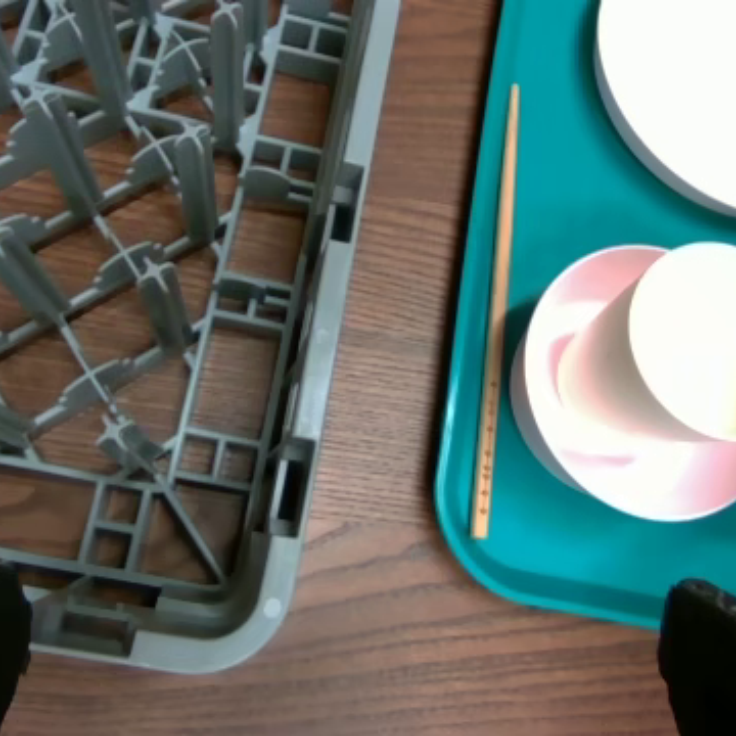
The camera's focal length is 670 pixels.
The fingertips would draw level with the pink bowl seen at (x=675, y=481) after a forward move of 16.5 cm.
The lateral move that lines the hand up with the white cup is 12.3 cm to the right.
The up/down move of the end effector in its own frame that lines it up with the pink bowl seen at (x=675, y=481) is 9.7 cm down.
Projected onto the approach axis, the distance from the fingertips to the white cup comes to 14.4 cm.
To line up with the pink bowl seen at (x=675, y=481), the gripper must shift right.
